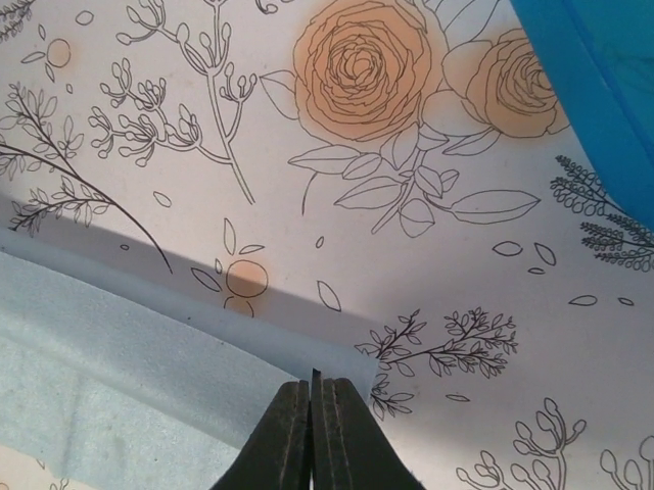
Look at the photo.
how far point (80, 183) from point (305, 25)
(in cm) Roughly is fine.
~8cm
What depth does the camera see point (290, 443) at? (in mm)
~65mm
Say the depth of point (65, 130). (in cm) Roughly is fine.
~14cm
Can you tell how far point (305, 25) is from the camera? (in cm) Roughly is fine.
~12cm
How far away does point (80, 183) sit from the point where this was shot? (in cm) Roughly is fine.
~13cm
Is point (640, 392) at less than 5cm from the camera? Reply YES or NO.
NO
